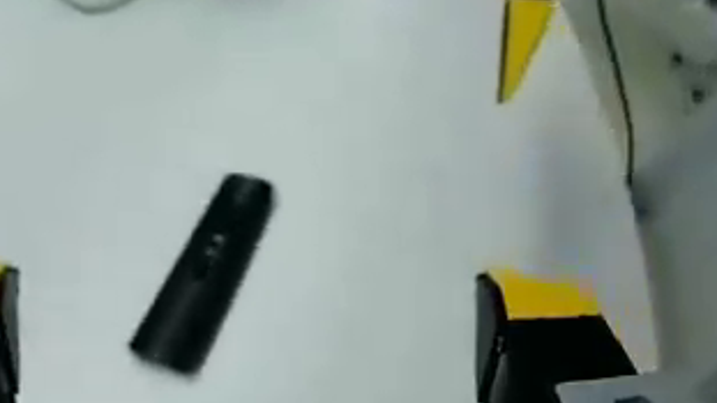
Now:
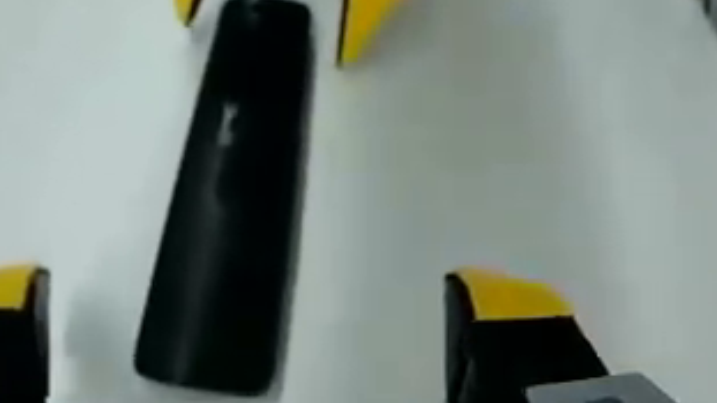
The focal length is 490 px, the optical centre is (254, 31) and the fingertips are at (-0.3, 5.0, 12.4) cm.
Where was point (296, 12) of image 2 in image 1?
[265, 186]
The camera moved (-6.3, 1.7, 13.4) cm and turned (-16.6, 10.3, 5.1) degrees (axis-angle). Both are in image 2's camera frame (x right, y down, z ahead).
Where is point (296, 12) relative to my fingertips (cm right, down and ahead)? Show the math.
Match in image 1: (265, 186)
Lens distortion: small
Corrected for the turn = (265, 186) rotated by (16.6, -10.3, -5.1) degrees = (184, 42)
Disparity in x = 184 - 296 = -112 px
Pixels from centre = 184 - 254 = -70 px
Depth = (focal length · move right - pixels from centre · move ahead) / disparity = (490 · (-6.3) - (-70) · 13.4) / (-112) = (-3087 - (-938)) / (-112) = -2149 / (-112) = 19.2 cm
Right of the camera = (x - centre x) · depth / focal length = (296 - 254) · 19.2 / 490 = 1.6 cm
Down from the camera = (y - centre y) · depth / focal length = (12 - 31) · 19.2 / 490 = -0.7 cm
Offset = (right, down, depth) - fingertips = (1.6, -0.7, 19.2) - (-0.3, 5.0, 12.4) = (1.9, -5.7, 6.8) cm
Between the fingers? no
